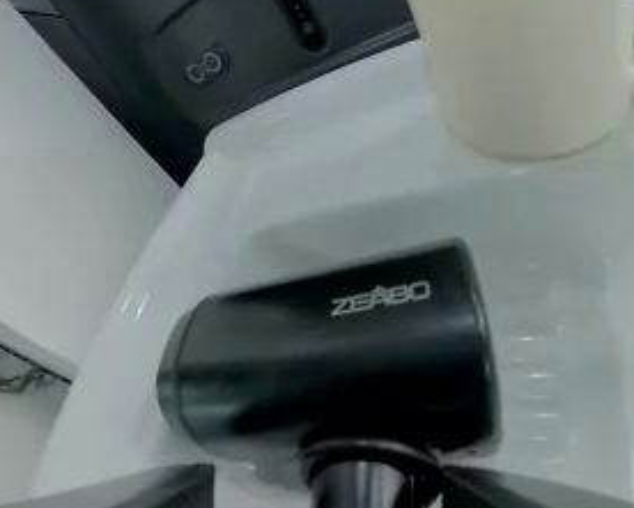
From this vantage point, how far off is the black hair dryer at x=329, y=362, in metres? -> about 0.101 m
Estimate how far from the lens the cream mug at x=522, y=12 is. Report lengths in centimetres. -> about 9.0 cm
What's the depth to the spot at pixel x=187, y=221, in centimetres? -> about 22.0 cm
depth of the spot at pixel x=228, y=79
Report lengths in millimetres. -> about 347 mm
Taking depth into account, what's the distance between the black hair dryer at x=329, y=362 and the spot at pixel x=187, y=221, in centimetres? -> about 15.8 cm
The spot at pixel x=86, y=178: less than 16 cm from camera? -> no
